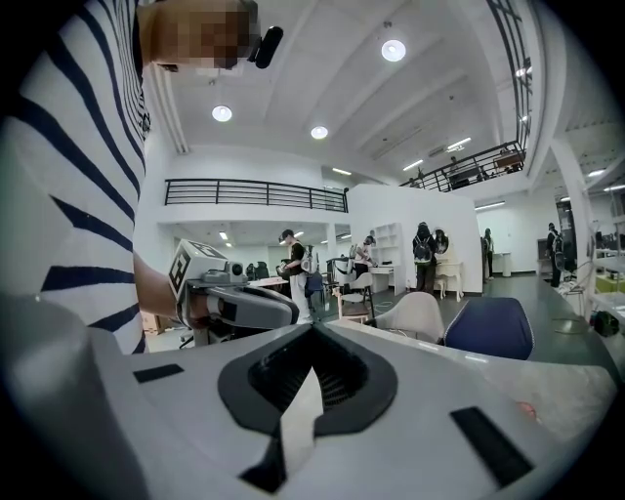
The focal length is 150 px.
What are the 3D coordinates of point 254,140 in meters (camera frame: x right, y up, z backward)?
(-1.965, 3.721, -4.058)

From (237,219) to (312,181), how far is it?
2840 mm

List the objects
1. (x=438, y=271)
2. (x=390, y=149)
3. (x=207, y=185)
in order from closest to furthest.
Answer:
1. (x=438, y=271)
2. (x=207, y=185)
3. (x=390, y=149)

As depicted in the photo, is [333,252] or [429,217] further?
[333,252]

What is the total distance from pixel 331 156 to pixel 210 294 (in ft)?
20.288

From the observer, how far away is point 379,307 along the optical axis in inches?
114.95

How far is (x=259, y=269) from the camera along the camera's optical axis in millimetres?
3278

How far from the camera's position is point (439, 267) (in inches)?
99.23

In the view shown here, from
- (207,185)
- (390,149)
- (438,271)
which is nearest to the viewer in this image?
(438,271)

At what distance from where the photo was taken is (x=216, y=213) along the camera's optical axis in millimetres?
3634

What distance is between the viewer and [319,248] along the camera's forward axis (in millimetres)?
5950

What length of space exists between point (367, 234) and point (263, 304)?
4750mm

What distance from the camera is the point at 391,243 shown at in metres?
3.796

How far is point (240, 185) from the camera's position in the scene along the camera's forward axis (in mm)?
3931

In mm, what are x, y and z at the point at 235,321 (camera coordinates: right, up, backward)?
(-81, -74, -137)

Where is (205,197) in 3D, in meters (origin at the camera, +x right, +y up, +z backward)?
(-3.065, 1.528, -3.526)

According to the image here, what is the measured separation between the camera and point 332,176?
211.67 inches

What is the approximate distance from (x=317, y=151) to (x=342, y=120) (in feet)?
4.637

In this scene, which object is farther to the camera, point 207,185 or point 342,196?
point 342,196

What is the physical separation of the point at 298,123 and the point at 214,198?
3723mm

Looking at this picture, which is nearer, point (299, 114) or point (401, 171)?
point (299, 114)

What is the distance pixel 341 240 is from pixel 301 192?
2.342 meters

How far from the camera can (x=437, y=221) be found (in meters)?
2.695
